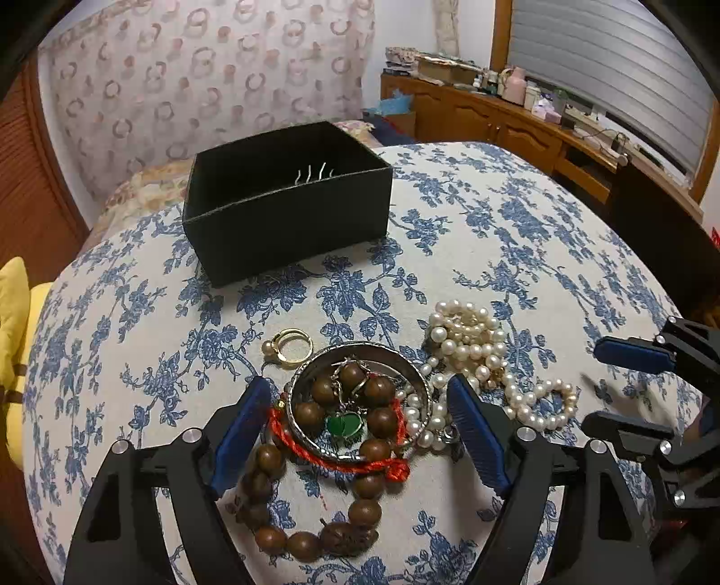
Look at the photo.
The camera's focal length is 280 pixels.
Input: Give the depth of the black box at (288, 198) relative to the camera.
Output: 14.1 cm
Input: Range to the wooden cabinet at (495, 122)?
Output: 107.1 cm
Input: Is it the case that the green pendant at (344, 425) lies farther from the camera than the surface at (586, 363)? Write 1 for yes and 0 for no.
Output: 0
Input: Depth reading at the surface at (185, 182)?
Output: 88.1 cm
